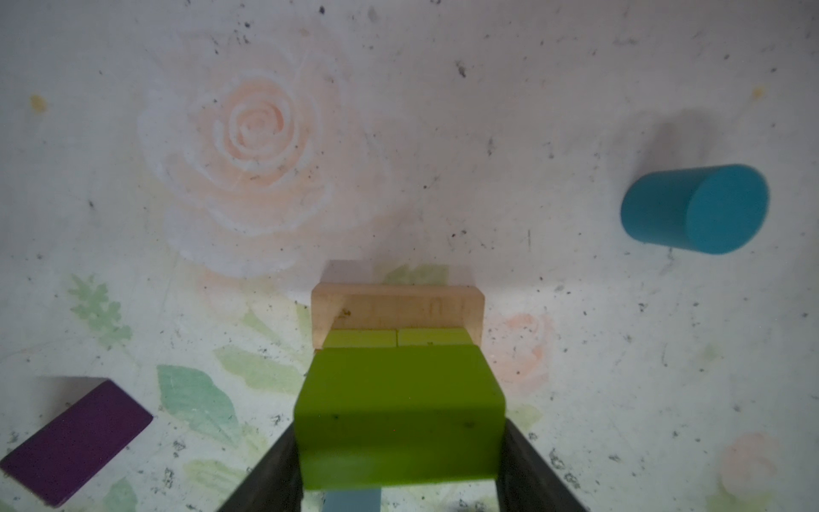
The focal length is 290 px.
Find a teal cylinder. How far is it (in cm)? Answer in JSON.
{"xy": [701, 208], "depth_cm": 10.1}
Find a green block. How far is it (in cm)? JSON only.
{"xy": [410, 336], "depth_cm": 11.6}
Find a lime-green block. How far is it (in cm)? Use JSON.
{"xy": [399, 414], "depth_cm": 8.1}
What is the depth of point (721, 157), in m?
0.127
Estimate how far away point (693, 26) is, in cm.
11.5
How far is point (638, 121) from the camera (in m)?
0.123
